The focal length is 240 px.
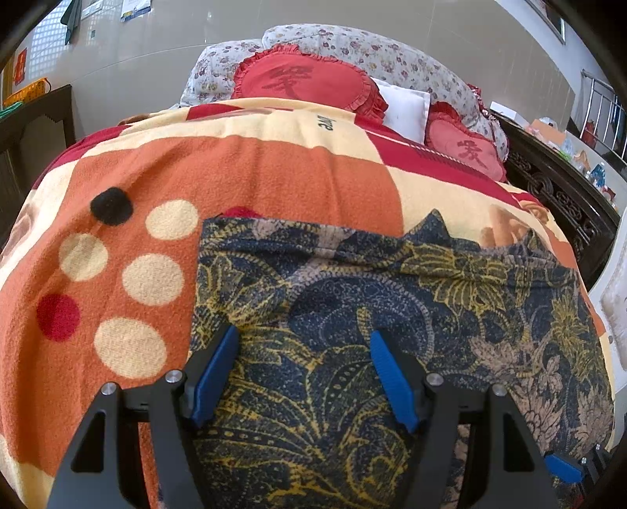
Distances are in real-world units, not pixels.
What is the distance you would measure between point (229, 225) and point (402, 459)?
148mm

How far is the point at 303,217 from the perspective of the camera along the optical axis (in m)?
0.15

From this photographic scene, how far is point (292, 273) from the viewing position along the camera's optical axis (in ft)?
0.40

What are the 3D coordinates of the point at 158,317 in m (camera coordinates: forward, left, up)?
(0.101, 0.071, -0.025)

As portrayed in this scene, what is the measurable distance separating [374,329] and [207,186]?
13.7cm

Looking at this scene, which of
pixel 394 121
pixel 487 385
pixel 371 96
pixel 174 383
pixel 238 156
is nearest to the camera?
pixel 174 383

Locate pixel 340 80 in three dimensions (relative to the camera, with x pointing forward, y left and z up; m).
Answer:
(0.453, -0.093, 0.460)

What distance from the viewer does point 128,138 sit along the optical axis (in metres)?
0.19

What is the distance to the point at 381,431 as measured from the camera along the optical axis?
0.08 meters

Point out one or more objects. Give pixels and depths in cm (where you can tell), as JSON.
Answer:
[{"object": "flowered bolster", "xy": [392, 51]}, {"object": "white pillow", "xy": [404, 110], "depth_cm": 55.0}]

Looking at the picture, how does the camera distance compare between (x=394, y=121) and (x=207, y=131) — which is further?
(x=394, y=121)

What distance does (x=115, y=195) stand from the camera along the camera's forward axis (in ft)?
0.40

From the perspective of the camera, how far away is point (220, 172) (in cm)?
15.3

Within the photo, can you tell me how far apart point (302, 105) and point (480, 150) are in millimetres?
723

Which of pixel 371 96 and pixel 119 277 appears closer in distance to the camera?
pixel 119 277

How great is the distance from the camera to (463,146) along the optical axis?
2.005ft

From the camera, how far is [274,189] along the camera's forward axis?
0.499 feet

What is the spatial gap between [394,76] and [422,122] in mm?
200
